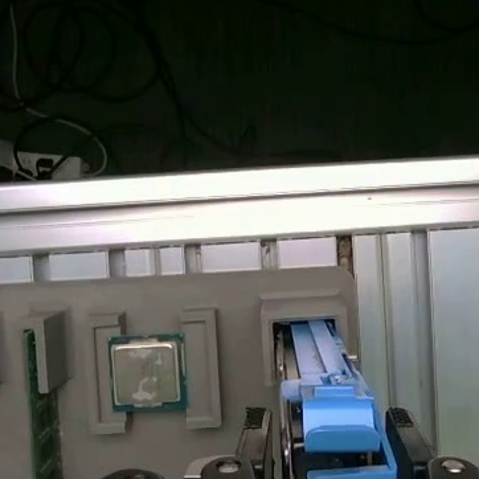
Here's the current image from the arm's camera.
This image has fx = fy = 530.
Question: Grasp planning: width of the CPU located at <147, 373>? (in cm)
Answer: About 3.7 cm

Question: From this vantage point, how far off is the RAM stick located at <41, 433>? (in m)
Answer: About 0.251 m

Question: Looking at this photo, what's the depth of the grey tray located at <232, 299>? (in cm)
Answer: About 26.9 cm

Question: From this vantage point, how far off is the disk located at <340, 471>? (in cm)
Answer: About 11.8 cm

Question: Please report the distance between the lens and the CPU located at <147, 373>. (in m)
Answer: About 0.256 m

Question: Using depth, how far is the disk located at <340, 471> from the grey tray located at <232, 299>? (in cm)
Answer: About 15.9 cm

